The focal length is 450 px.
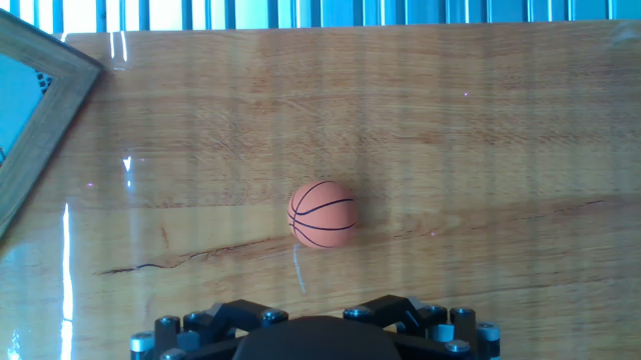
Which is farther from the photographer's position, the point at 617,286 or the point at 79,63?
the point at 617,286

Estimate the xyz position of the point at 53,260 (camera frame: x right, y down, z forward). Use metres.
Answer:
(-0.248, 0.078, 0.419)

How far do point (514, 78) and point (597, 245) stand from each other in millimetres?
176

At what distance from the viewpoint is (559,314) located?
425 millimetres

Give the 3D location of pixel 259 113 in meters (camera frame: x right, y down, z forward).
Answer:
(-0.060, -0.059, 0.423)

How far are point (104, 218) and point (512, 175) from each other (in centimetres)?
38.2

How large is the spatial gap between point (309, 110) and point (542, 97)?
0.719 ft

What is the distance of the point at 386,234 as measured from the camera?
0.424 metres

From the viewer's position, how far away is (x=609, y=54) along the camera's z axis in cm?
43.0

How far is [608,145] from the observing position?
1.407 ft

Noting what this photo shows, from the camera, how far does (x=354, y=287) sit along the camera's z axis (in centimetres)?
42.3

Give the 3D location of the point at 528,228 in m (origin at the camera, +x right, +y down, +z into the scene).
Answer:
(0.192, 0.049, 0.426)

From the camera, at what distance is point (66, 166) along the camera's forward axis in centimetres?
41.9

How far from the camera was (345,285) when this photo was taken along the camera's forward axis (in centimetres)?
42.3

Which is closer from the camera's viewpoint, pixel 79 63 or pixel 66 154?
pixel 79 63

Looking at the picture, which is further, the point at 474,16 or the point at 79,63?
the point at 474,16

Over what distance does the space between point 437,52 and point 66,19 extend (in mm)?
346

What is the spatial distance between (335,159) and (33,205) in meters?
0.280

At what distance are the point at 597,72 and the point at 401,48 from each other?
18.7 cm

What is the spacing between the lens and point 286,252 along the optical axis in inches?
16.65

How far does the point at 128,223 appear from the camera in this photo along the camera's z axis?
0.420 m
